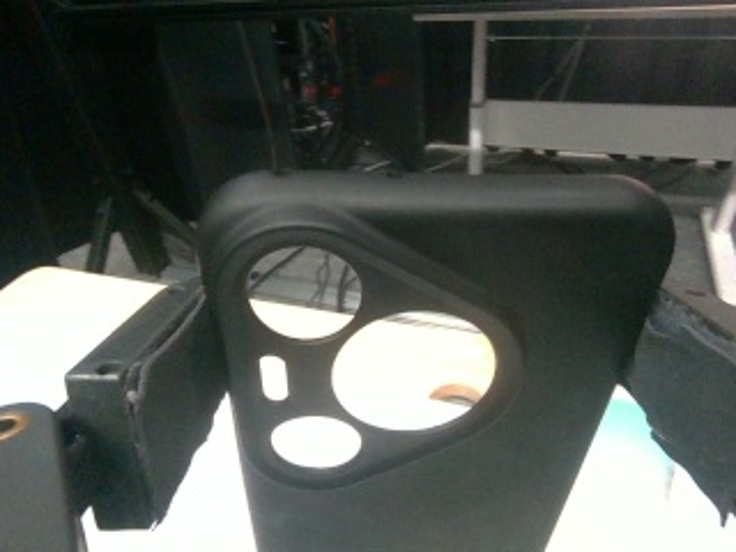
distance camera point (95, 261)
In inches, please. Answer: 56.4 inches.
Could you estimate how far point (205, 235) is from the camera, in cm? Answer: I'd estimate 7.8 centimeters.
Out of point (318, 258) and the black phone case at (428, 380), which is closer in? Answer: The nearer one is the black phone case at (428, 380).
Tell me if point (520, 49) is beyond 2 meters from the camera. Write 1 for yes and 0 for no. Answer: 0
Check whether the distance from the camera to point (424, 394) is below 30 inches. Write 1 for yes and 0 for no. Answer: 1
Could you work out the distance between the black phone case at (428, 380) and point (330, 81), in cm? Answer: Around 170.5 centimeters, point to point.
